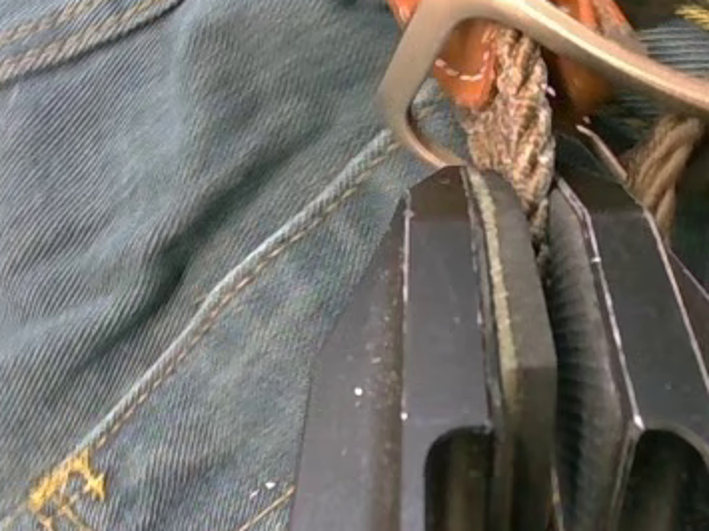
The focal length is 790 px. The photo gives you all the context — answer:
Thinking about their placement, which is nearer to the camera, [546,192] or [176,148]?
[546,192]

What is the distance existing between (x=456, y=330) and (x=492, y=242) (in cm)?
1.1

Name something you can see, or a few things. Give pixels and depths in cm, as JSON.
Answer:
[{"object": "buckle", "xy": [500, 10], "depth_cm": 8.1}]

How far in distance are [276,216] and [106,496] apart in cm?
5.9

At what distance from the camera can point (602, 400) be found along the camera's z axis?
0.200ft

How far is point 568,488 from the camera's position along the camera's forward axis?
68 millimetres

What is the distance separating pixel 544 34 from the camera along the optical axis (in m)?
0.08

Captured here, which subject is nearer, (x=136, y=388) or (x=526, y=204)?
(x=526, y=204)

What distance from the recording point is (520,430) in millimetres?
64

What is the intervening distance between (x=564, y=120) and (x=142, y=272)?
0.09 metres

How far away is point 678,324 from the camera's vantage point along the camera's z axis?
0.205ft

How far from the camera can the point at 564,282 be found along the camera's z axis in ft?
0.23

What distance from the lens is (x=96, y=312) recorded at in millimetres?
157

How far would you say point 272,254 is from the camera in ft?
0.47

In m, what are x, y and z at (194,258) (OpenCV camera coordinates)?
(-0.029, -0.002, 0.150)

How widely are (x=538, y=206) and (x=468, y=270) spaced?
1.5 centimetres

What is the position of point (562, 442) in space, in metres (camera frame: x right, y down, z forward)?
(0.018, 0.015, 0.068)
